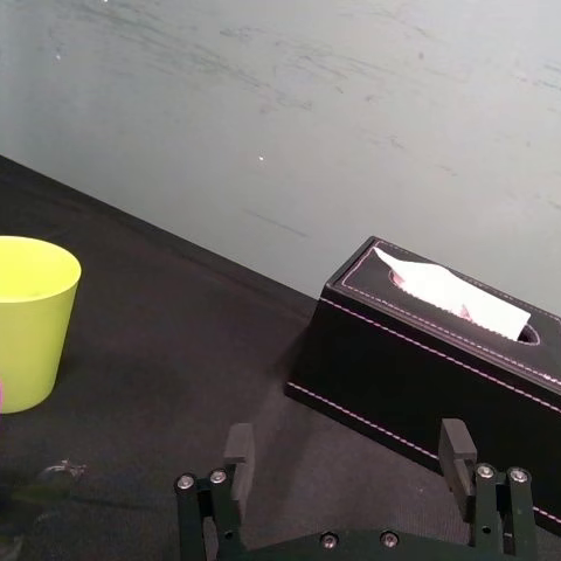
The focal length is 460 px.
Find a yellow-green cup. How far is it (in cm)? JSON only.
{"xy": [7, 286], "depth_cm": 25.8}
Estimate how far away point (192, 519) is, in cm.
14.0
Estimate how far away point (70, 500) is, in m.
0.22
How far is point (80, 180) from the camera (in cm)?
85.1
